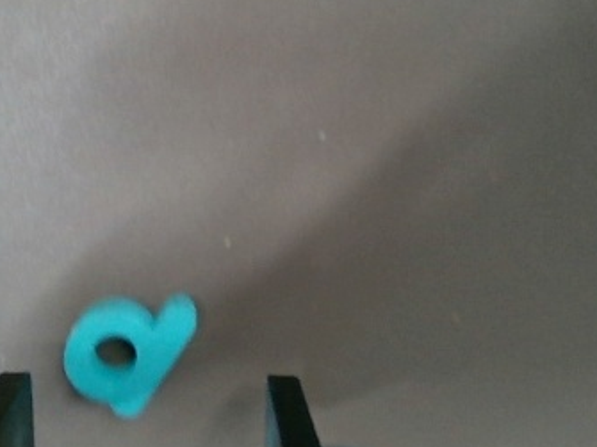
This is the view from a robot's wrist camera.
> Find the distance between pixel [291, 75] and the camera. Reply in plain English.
About 16.0 cm from the camera.
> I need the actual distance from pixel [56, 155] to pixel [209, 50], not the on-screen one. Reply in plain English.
About 4.5 cm apart.
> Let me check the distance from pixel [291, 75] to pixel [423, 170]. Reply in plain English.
3.8 cm or so.
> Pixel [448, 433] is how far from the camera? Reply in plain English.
Around 18.3 cm.
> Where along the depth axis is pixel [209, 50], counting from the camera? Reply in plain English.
15.7 cm from the camera.
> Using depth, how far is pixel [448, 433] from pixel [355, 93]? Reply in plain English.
About 8.8 cm.
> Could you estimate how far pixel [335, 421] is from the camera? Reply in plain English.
It's roughly 18.0 cm from the lens.
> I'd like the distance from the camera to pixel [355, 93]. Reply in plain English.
Pixel [355, 93] sits about 16.2 cm away.
